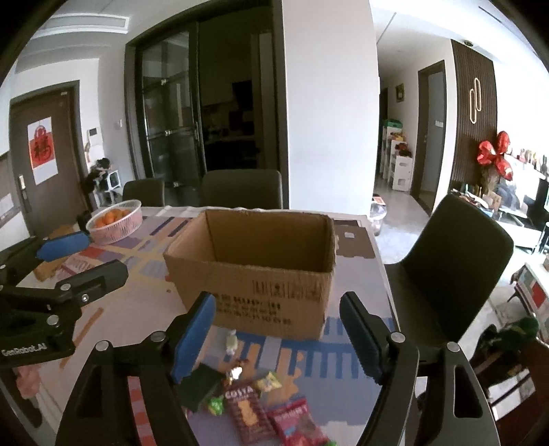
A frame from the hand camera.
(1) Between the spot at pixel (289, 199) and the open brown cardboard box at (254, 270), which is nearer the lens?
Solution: The open brown cardboard box at (254, 270).
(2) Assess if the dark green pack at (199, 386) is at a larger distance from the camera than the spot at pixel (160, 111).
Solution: No.
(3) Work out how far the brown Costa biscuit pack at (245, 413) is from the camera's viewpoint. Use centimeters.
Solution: About 19.5 cm.
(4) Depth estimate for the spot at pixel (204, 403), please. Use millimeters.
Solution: About 197 mm.
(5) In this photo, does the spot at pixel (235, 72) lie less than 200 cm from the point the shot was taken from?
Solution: Yes.
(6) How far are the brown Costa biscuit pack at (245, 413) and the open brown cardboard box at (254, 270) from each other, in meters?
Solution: About 0.190 m.
